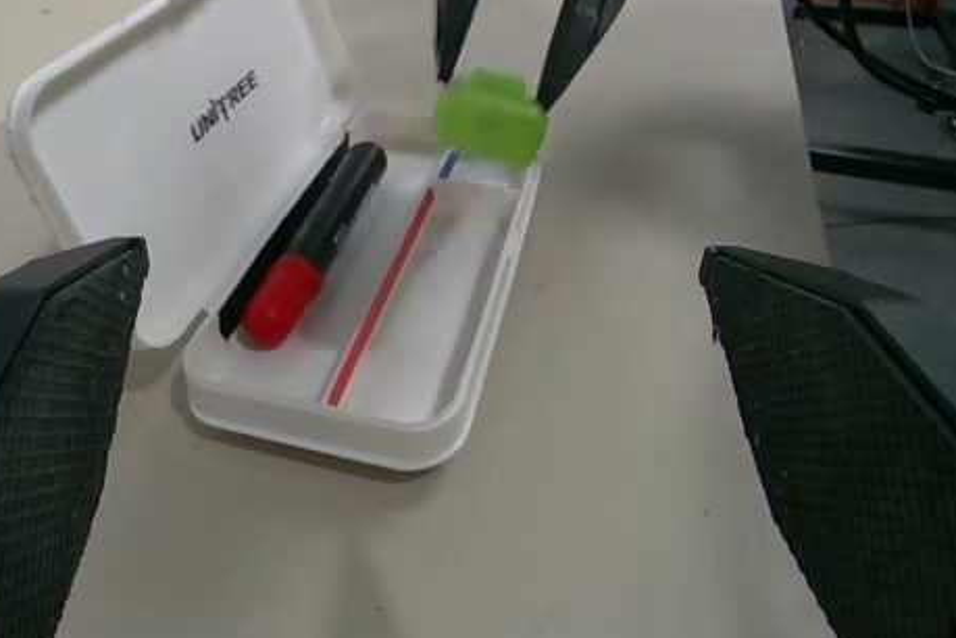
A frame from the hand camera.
- Would the centre of the photo get closer to the red marker located at <294, 280> if the red marker located at <294, 280> were nudged slightly leftward?
- no
- Sweeping sideways from the photo's centre, which direction gets you to the edge without ever passing the red marker located at <294, 280>, left or right?
- right
